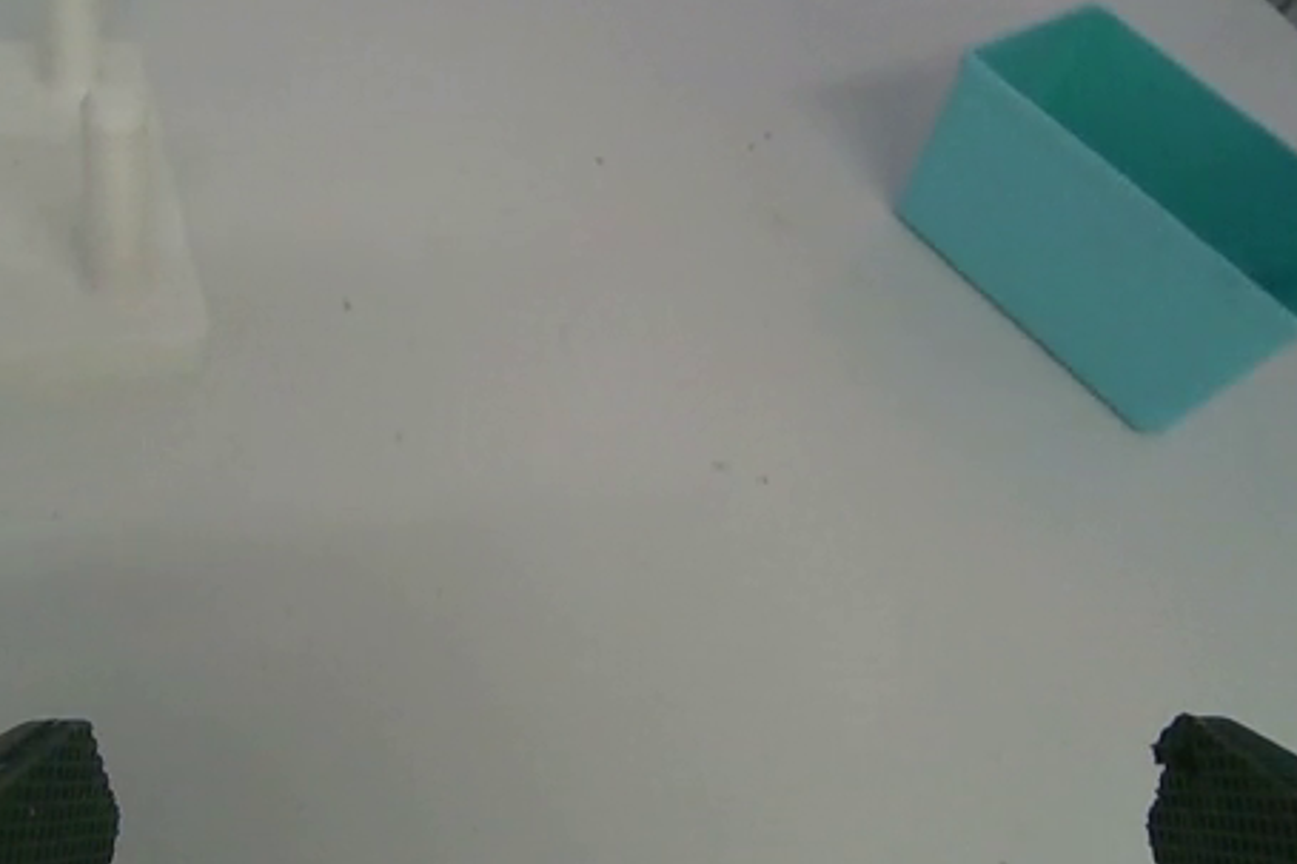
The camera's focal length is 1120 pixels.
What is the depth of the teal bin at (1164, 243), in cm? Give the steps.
True size ≈ 13.7 cm
Edges: (964, 59), (1282, 344)
Size in the image = √((1282 - 964)² + (344 - 59)²) = 427 px
Depth = focal length · true size / size in the image = 1120 · 13.7 / 427 = 35.9 cm
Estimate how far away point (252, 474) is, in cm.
27.4
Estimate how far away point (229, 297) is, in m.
0.306
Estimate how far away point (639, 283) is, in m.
0.361
